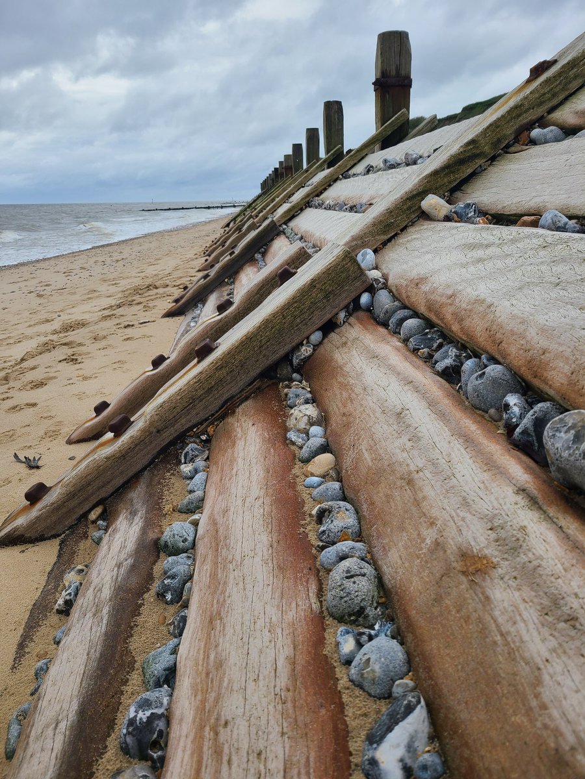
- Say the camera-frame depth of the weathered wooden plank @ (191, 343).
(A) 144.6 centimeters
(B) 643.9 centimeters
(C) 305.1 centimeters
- C
